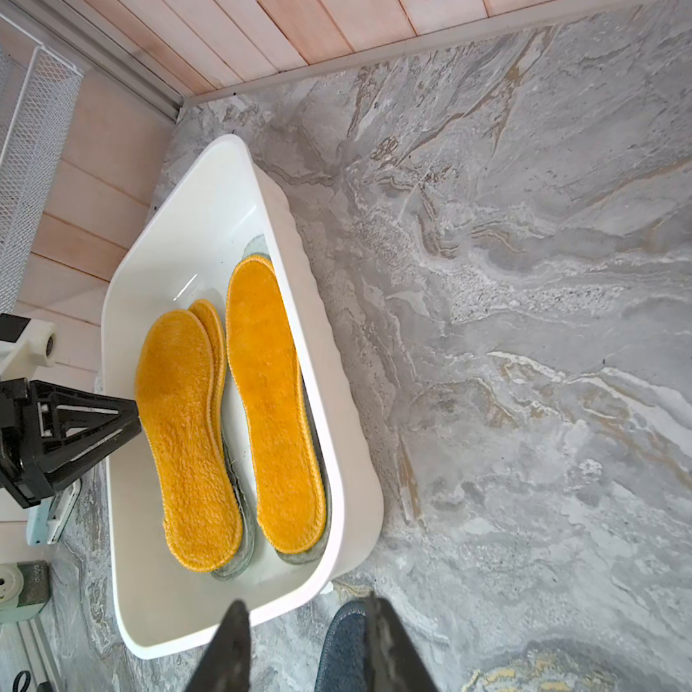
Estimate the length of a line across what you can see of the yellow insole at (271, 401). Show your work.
Actual size ≈ 22.8 cm
Edges: (245, 260), (299, 552)
Apparent size = √((299 − 245)² + (552 − 260)²) = 297 px
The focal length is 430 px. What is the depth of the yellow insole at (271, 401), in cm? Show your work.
Depth = focal length × actual size ÷ apparent size = 430 × 22.8 ÷ 297 = 33.0 cm
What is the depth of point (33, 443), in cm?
29.4
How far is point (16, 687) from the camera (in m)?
0.564
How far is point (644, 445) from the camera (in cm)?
20.1
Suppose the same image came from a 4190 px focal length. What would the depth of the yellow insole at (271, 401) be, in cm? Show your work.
Depth = focal length × actual size ÷ apparent size = 4190 × 22.8 ÷ 297 = 321.7 cm
